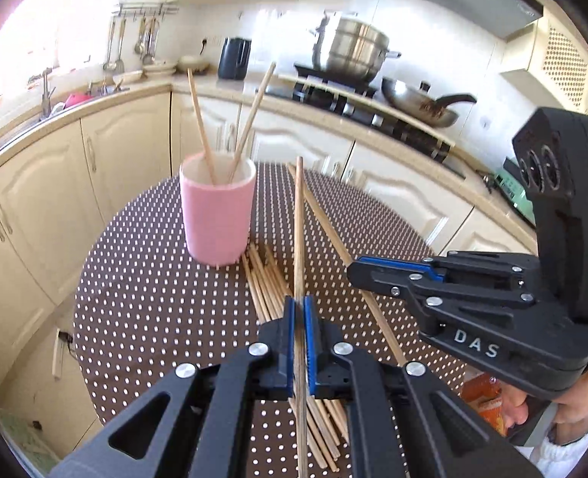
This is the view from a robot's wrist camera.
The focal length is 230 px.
Compare the depth of the spot at pixel (294, 88) and the spot at pixel (326, 166). Which is farther?
spot at pixel (294, 88)
the camera and the spot at pixel (456, 273) more than 6 cm apart? True or false?
True.
Estimate, in the real 3D scene, the distance from the spot at pixel (294, 88) to the spot at pixel (296, 49). Use cm. Leave out the unit.
42.8
